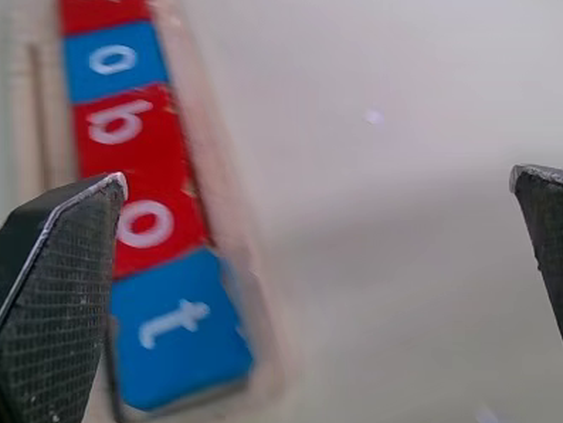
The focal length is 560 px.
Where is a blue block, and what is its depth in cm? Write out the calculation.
Location: (180, 342)
Endpoints: (150, 268), (191, 394)
Span in pixels = √((191 - 150)² + (394 - 268)²) = 133 px
Physical span ≈ 3.1 cm
Distance = focal length × physical span / span in pixels = 560 × 3.1 / 133 = 13.1 cm
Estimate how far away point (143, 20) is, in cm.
18.9
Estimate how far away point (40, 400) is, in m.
0.065
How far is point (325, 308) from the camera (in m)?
0.143
